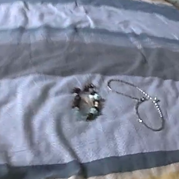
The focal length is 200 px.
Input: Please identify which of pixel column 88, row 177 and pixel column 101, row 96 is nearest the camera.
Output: pixel column 88, row 177
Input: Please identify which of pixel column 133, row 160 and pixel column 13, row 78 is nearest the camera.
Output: pixel column 133, row 160
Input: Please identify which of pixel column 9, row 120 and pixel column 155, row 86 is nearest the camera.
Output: pixel column 9, row 120
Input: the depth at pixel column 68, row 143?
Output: 26.2 centimetres
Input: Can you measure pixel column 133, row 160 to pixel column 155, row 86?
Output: 20.4 centimetres
